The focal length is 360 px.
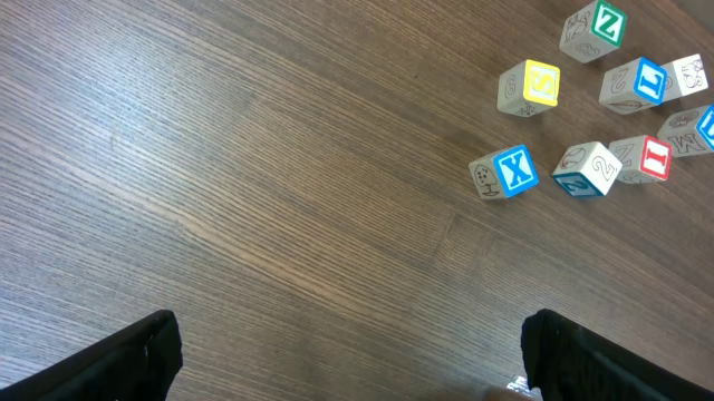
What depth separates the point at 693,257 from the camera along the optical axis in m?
0.33

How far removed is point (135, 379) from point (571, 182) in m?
0.30

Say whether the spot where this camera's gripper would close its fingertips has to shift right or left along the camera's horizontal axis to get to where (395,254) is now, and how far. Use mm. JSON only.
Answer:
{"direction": "right", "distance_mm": 28}

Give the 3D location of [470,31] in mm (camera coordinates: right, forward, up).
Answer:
(89, 282, 134)

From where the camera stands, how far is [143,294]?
0.706 ft

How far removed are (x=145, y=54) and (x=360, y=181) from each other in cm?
15.8

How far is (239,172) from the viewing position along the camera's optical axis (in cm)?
23.3

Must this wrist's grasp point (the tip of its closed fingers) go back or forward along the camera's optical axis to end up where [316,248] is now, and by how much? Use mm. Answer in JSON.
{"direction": "forward", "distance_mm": 148}

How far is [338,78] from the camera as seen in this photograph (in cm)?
25.3

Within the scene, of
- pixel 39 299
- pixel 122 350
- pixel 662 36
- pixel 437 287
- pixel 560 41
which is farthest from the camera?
pixel 662 36

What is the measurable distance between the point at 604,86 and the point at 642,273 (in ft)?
0.55

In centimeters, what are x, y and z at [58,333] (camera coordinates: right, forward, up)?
(-16.9, 20.3, -7.5)

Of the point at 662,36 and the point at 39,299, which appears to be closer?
the point at 39,299

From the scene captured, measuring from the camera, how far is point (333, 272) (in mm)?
245

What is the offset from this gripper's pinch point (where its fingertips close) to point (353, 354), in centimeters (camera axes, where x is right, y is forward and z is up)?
(-0.2, 15.0, -7.0)

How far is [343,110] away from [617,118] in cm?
24.7

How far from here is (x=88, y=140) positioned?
212 millimetres

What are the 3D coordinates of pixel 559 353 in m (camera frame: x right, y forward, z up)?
(0.047, 0.084, -0.035)

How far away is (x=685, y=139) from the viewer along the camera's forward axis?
0.31 m

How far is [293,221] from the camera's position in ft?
0.79

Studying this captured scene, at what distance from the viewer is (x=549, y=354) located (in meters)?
0.09

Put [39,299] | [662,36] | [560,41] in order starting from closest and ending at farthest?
[39,299], [560,41], [662,36]

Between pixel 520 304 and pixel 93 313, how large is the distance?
0.29m

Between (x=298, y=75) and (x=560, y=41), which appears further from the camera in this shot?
(x=560, y=41)

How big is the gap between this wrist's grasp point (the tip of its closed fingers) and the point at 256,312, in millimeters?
154

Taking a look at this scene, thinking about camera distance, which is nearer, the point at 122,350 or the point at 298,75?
the point at 122,350

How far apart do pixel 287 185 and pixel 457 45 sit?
0.560 feet
